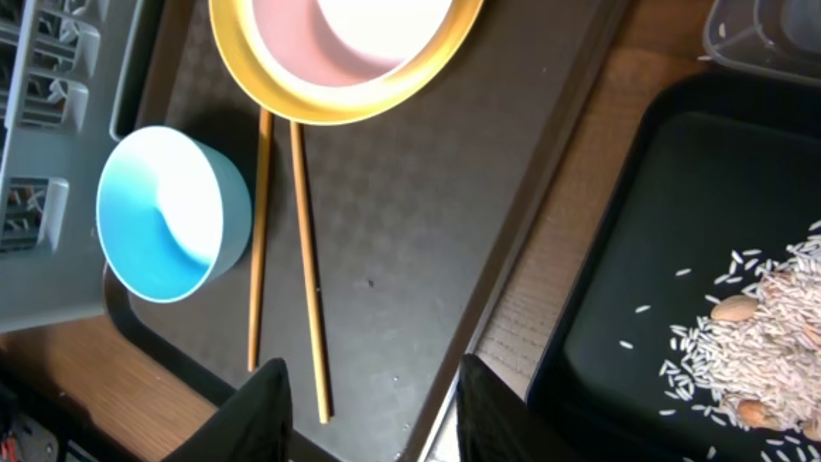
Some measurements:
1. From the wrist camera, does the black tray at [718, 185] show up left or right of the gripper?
right
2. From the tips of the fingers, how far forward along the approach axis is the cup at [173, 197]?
about 26.3 centimetres
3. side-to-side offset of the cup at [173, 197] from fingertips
left 15.2 centimetres
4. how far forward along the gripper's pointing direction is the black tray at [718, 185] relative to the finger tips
about 13.6 centimetres
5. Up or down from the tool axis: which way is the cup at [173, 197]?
down
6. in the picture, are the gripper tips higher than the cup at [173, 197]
no
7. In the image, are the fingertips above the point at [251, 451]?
yes
